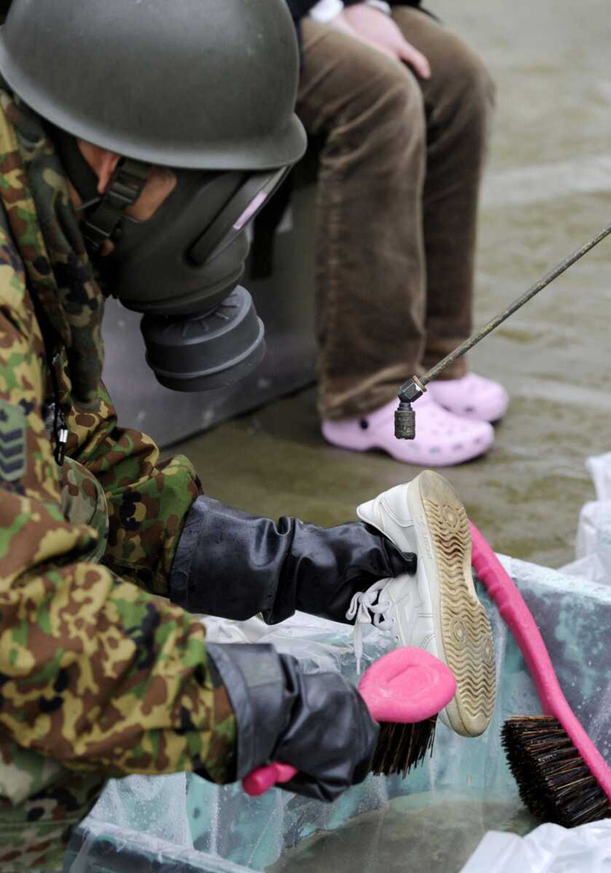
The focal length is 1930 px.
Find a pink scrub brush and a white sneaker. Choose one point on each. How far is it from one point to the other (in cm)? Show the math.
Pink scrub brush: pixel (396, 711), depth: about 174.0 cm
White sneaker: pixel (433, 593), depth: about 188.8 cm
Offset across the image: about 10.4 cm
Depth offset = 188.8 - 174.0 = 14.8 cm
Straight-line distance = sqrt(offset across the image^2 + depth offset^2) = sqrt(10.4^2 + 14.8^2) = 18.1 cm
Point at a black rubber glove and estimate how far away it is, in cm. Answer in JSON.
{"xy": [275, 565], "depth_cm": 192.1}
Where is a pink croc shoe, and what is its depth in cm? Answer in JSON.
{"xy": [428, 440], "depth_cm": 284.7}
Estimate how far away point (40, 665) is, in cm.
154.8
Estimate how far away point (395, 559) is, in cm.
194.8
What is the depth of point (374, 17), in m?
2.866
